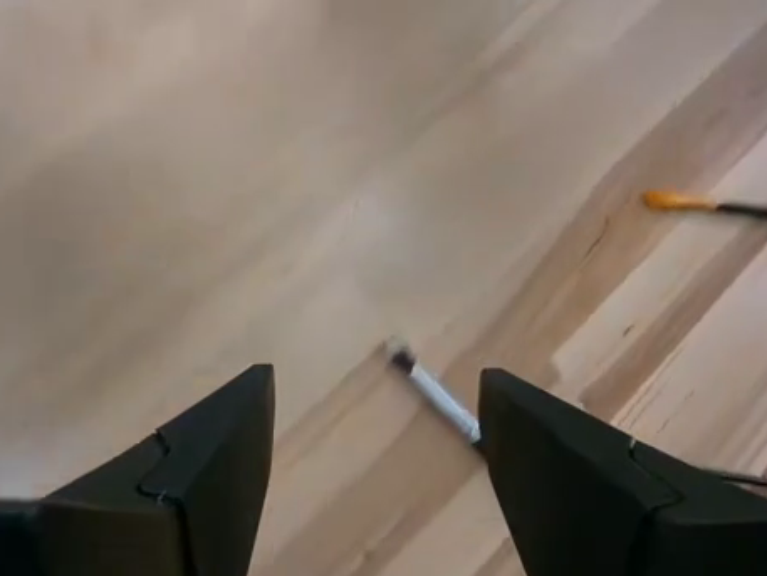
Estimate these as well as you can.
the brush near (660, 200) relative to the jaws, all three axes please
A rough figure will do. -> Looks like 14cm right, 2cm up and 16cm forward.
